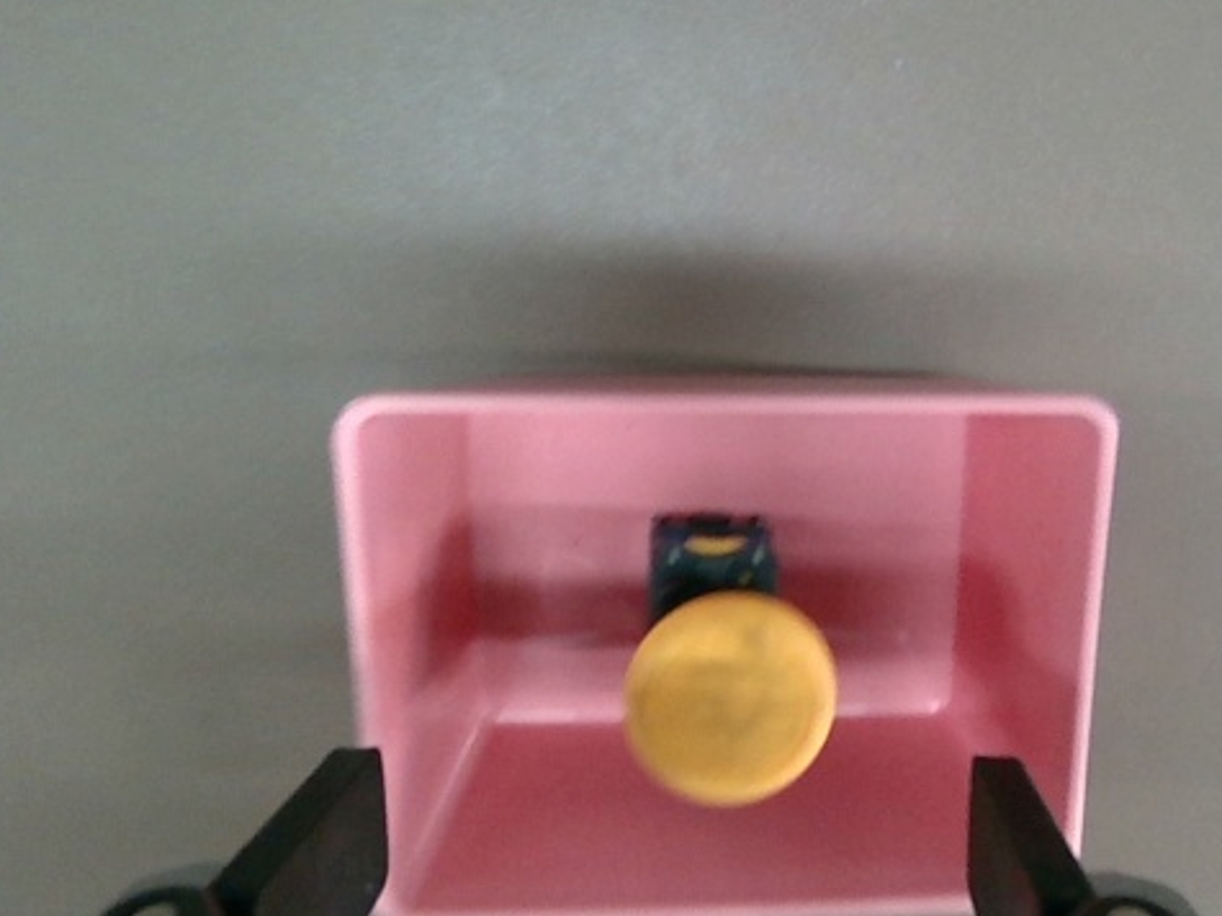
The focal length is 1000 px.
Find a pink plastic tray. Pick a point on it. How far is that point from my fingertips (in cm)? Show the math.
Where the fingertips would meet: at (687, 780), depth ≈ 16.4 cm
Pink plastic tray: at (937, 515), depth ≈ 26.2 cm
Forward = object depth − fingertip depth = 26.2 − 16.4 = 9.8 cm
Right of the fingertips ≈ 5.9 cm
Down from the fingertips ≈ -3.4 cm
Total distance = √(forward² + right² + down²) = √(9.8² + 5.9² + (-3.4)²) = 11.9 cm
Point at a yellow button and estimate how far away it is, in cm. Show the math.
Position in the image: (731, 683)
Edge pixels: (730, 593), (730, 804)
Apparent size = 804 − 593 = 211 px
Actual size ≈ 3.8 cm
Depth = focal length × actual size ÷ apparent size = 1000 × 3.8 ÷ 211 = 18.0 cm
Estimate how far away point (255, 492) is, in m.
0.25
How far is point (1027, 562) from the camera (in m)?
0.22
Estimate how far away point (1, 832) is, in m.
0.26
